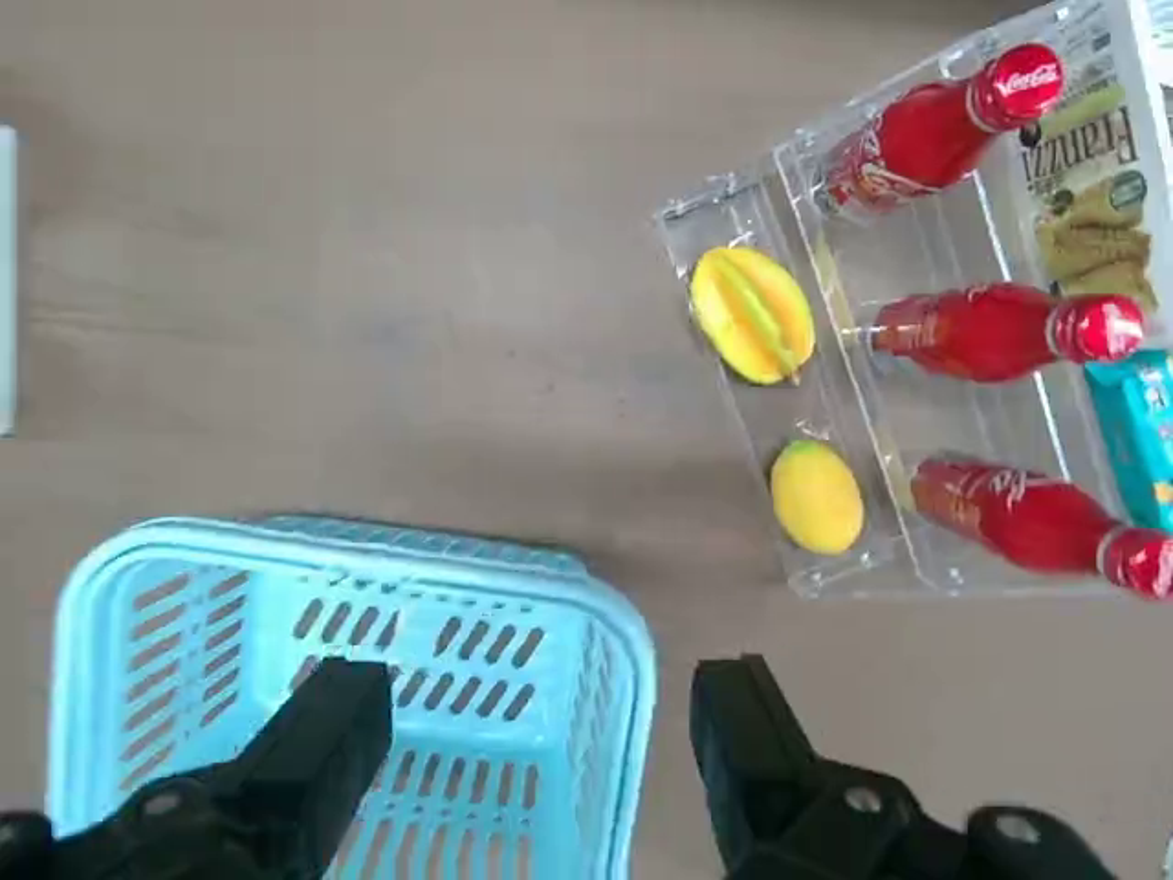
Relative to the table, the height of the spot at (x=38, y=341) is zero centimetres.
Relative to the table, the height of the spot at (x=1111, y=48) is twenty-three centimetres.
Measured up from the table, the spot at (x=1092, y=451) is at sixteen centimetres.
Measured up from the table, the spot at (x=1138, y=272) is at twenty-three centimetres.
